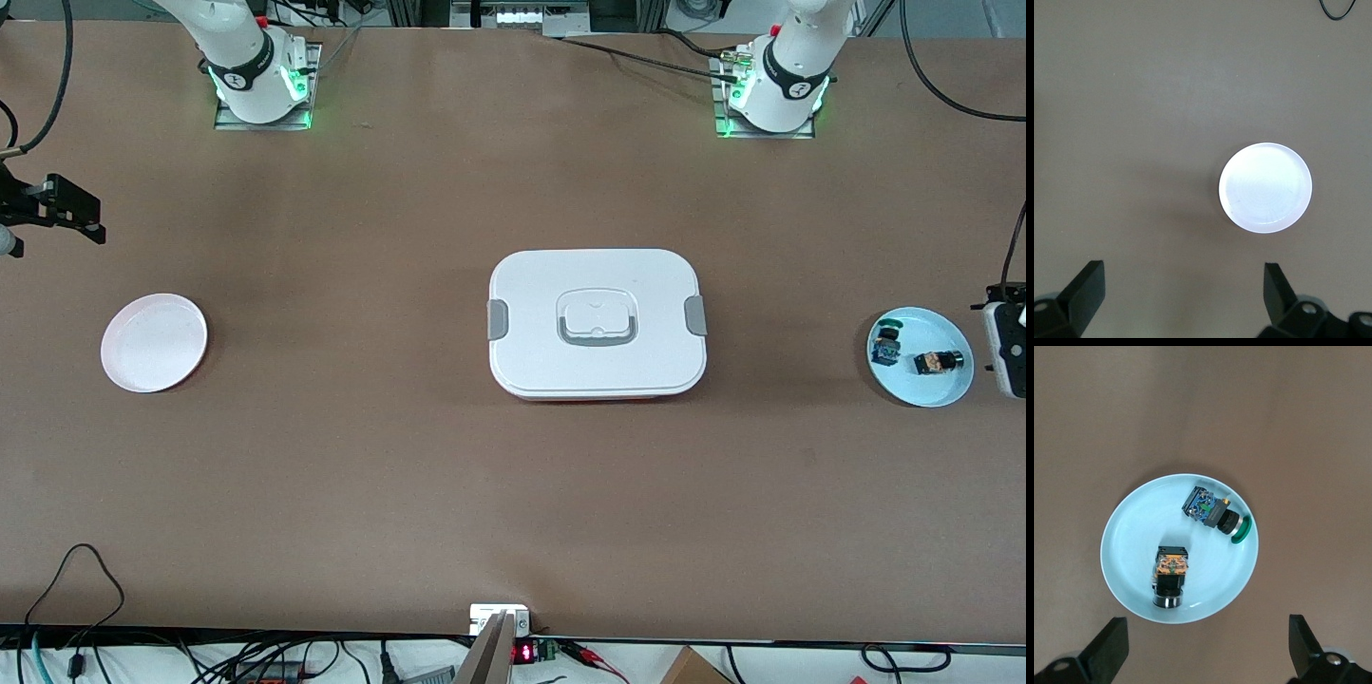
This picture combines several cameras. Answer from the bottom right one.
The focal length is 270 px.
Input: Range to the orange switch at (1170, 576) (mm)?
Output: I'd say 315 millimeters.
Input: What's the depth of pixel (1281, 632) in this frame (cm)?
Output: 40 centimeters from the camera.
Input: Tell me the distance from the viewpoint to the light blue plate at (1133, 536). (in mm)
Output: 322 millimeters from the camera.
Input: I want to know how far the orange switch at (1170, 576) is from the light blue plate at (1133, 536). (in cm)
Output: Around 6 centimeters, point to point.
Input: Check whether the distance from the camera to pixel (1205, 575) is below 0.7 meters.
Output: Yes
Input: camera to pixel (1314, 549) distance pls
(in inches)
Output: The camera is 15 inches from pixel (1314, 549).
